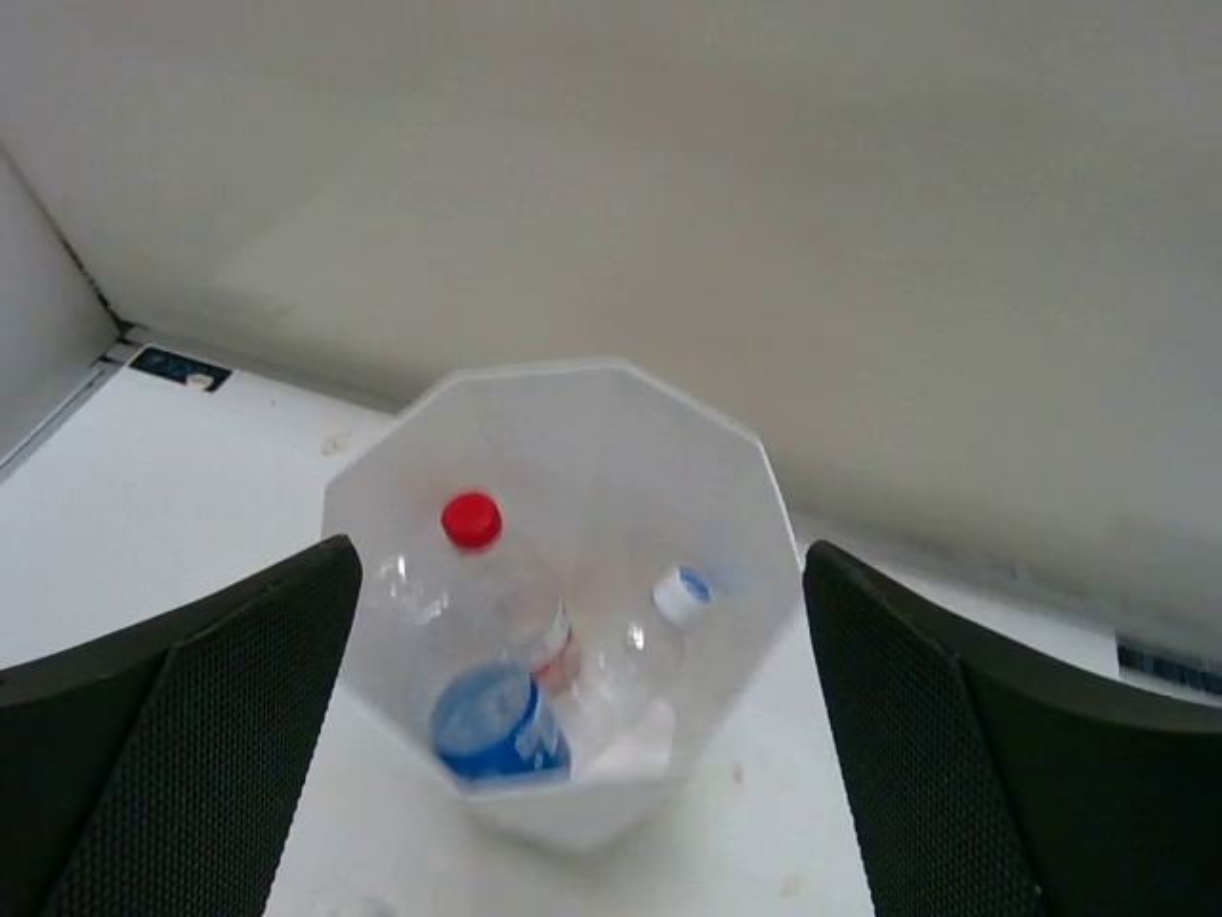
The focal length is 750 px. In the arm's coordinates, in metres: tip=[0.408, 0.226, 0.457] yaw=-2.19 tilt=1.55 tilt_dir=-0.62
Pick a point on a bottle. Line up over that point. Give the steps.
Bottle: at (506, 577)
Going straight down, the gripper lands at: (600, 794)
Offset right in the picture: about -0.060 m
Offset up in the picture: about 0.146 m
Picture right, in the arm's axes = (cos(yaw), sin(yaw)) = (cos(-2.19), sin(-2.19)) = (-0.580, -0.814)
Picture up, in the arm's axes = (-sin(yaw), cos(yaw)) = (0.814, -0.580)
Move = offset right * picture right + offset up * picture up = -0.060 * (-0.580, -0.814) + 0.146 * (0.814, -0.580) = (0.154, -0.036) m
Goal = tip + move = (0.408, 0.226) + (0.154, -0.036) = (0.562, 0.190) m
Length of the move = sqrt(0.154^2 + (-0.036)^2) = 0.158 m
Lined up already (within 0.02 m)? 0.158 >= 0.02, so no
